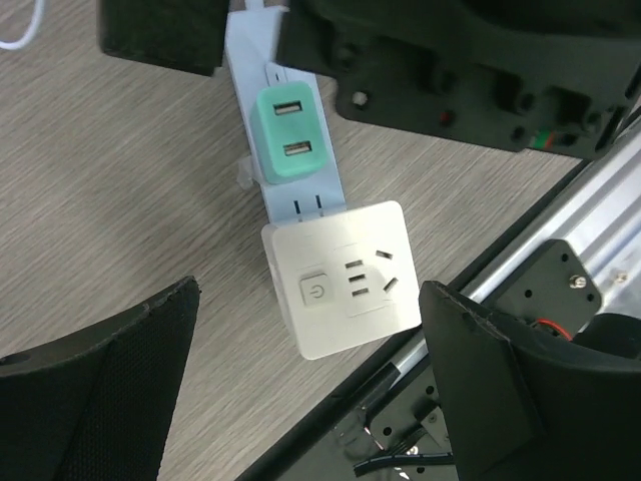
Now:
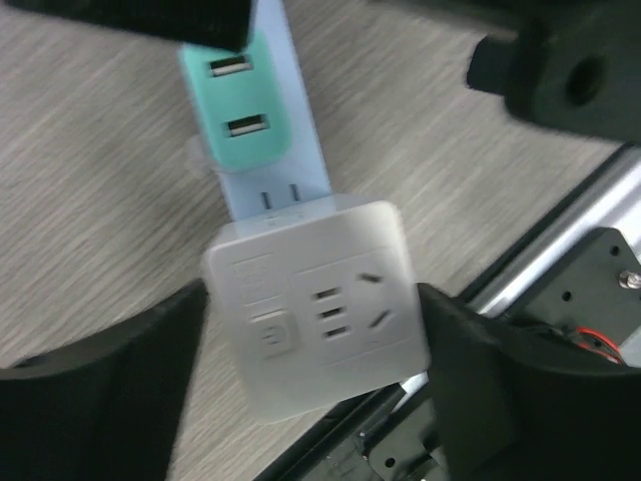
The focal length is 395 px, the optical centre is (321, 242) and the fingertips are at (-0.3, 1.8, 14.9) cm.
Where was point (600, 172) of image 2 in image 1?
[552, 197]
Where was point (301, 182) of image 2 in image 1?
[324, 194]
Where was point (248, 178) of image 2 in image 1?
[286, 189]
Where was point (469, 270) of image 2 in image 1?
[451, 270]
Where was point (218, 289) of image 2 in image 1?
[277, 259]
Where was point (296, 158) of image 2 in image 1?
[322, 175]
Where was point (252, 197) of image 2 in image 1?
[287, 204]
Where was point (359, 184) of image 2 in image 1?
[365, 198]
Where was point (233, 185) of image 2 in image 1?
[274, 194]
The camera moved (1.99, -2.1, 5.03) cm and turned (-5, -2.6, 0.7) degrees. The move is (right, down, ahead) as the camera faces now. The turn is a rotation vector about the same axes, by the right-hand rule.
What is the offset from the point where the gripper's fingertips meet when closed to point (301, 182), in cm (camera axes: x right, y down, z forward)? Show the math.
Same point in image 1: (324, 194)
Lens distortion: small
Corrected for the turn = (324, 194) rotated by (5, 2.6, -0.7) degrees = (341, 158)
Parallax in x = 341 − 301 = 40 px
Pixels from centre = 341 − 321 = 20 px
Depth = (focal length × move right − pixels from centre × move ahead) ÷ parallax = (395 × 1.99 − 20 × 5.03) ÷ 40 = (786.05 − 100.6) ÷ 40 = 685.45 ÷ 40 = 17.1 cm
Right of the camera = (x − centre x) × depth ÷ focal length = (301 − 321) × 17.1 ÷ 395 = -0.9 cm
Down from the camera = (y − centre y) × depth ÷ focal length = (182 − 242) × 17.1 ÷ 395 = -2.6 cm
From the fingertips = (right, down, depth) − fingertips = (-0.9, -2.6, 17.1) − (-0.3, 1.8, 14.9) = (-0.6, -4.4, 2.2) cm
Between the fingers? no
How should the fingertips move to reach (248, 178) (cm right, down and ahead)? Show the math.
Same point in image 1: (286, 189)
Lens distortion: small
Corrected for the turn = (286, 189) rotated by (5, 2.6, -0.7) degrees = (303, 154)
Parallax in x = 303 − 248 = 55 px
Pixels from centre = 303 − 321 = -18 px
Depth = (focal length × move right − pixels from centre × move ahead) ÷ parallax = (395 × 1.99 − (-18) × 5.03) ÷ 55 = (786.05 − (-90.54)) ÷ 55 = 876.59 ÷ 55 = 15.9 cm
Right of the camera = (x − centre x) × depth ÷ focal length = (248 − 321) × 15.9 ÷ 395 = -2.9 cm
Down from the camera = (y − centre y) × depth ÷ focal length = (178 − 242) × 15.9 ÷ 395 = -2.6 cm
From the fingertips = (right, down, depth) − fingertips = (-2.9, -2.6, 15.9) − (-0.3, 1.8, 14.9) = (-2.6, -4.4, 1.0) cm
Between the fingers? no
